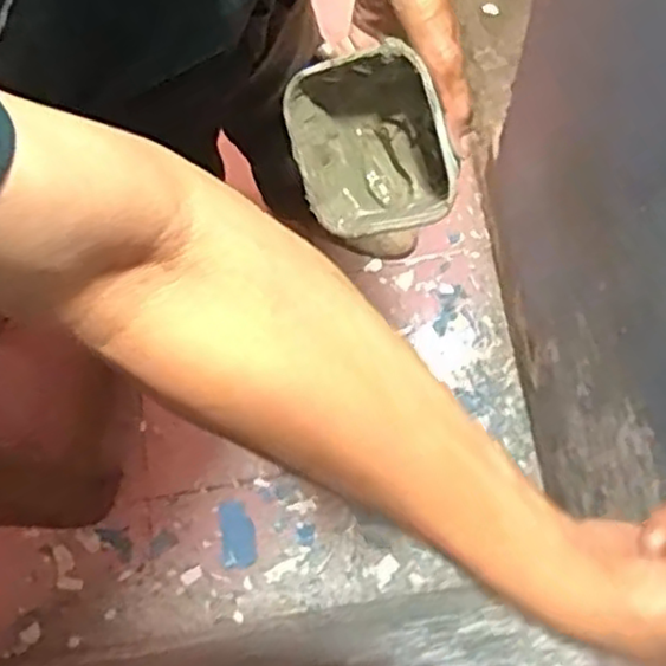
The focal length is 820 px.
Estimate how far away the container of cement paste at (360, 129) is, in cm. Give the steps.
Edge pixels: (342, 54), (398, 233)
True size ≈ 12.8 cm
Size in pixels = √((398 - 342)² + (233 - 54)²) = 188 px
Distance = focal length × true size / size in pixels = 820 × 12.8 / 188 = 55.8 cm
